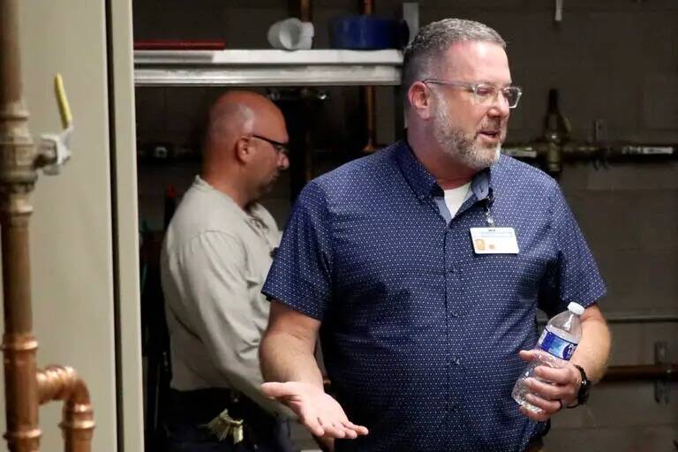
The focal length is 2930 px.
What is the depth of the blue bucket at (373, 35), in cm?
744.9
